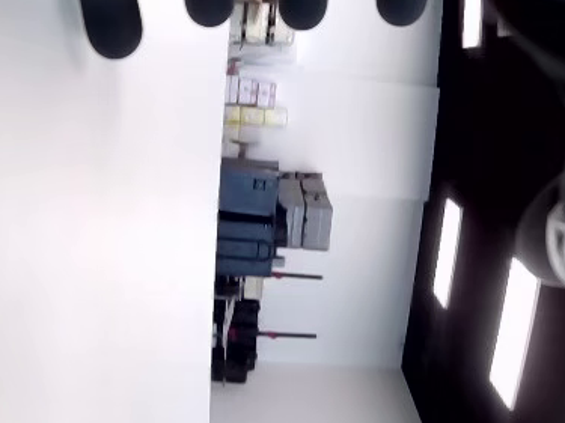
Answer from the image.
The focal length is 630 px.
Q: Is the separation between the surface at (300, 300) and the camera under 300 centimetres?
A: no
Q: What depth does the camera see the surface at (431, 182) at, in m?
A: approx. 4.197 metres
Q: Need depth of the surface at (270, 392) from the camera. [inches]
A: approx. 152.1 inches
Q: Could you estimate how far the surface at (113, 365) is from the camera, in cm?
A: approx. 18.4 centimetres
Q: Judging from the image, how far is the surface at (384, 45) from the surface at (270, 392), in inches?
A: approx. 93.5 inches
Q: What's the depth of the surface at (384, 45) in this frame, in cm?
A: approx. 405.3 centimetres
